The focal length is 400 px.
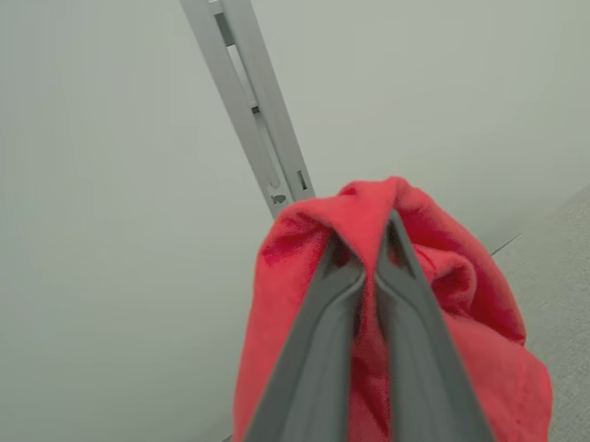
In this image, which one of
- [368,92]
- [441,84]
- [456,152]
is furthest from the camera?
[456,152]

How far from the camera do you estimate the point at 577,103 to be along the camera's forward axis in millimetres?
855

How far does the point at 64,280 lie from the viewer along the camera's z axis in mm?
558

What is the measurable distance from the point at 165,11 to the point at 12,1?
14.8 centimetres

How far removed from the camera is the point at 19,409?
603mm

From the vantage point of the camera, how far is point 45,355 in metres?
0.59

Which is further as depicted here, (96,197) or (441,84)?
(441,84)

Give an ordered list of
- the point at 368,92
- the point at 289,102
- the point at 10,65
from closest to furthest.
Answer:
the point at 10,65, the point at 289,102, the point at 368,92

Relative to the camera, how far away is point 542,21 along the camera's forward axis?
717 mm

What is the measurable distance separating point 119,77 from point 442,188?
59.0 cm

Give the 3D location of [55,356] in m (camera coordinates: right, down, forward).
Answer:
(-0.323, 0.185, 0.594)

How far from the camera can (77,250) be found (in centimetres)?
55.1

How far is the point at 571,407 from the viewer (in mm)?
332

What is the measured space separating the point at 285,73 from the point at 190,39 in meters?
0.13

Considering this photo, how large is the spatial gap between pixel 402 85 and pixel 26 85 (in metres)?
0.51

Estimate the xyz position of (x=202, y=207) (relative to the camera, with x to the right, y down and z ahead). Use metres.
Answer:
(-0.130, -0.021, 0.594)

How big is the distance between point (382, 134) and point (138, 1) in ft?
1.32

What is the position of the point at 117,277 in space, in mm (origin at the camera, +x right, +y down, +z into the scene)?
(-240, 77, 586)

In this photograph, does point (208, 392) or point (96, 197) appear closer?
point (96, 197)

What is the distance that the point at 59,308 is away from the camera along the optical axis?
22.42 inches

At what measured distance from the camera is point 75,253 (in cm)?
55.0

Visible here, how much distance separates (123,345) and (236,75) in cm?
42.5

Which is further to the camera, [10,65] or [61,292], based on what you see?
[61,292]
